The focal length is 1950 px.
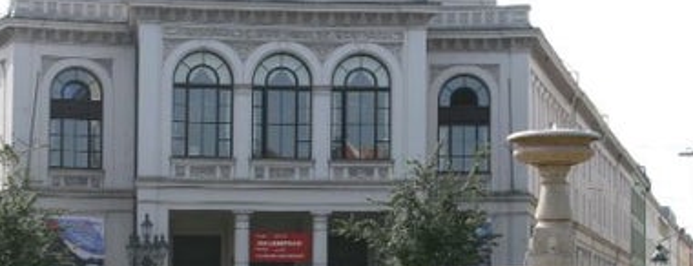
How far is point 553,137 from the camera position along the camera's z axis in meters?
30.4

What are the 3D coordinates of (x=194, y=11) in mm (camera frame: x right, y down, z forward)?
(-5294, -4215, 67734)

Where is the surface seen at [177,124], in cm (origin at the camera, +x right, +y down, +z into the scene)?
(-591, -29, 6815)

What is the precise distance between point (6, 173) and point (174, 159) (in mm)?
5810

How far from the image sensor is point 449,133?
72644mm

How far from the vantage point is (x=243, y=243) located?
2672 inches

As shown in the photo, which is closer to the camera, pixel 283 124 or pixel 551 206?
pixel 551 206

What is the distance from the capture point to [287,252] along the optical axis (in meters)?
68.2

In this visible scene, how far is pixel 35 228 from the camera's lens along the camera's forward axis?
6260cm

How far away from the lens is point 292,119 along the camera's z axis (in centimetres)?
6890

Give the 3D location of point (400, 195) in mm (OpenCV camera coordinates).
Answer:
(1763, 2062, 63721)

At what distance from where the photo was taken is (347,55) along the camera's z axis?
68.7m

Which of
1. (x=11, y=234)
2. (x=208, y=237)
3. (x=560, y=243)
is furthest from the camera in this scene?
(x=208, y=237)

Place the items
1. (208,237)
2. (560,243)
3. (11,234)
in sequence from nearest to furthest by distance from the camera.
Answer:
(560,243), (11,234), (208,237)

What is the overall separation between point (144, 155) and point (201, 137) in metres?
2.15

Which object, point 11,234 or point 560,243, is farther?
point 11,234

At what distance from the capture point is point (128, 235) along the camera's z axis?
230 ft

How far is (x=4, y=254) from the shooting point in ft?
204

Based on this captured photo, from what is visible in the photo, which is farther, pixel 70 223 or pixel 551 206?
pixel 70 223

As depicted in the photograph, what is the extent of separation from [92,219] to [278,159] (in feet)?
23.3

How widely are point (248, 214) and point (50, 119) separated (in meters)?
8.40

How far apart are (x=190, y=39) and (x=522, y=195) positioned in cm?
1397

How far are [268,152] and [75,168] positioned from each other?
7.44m
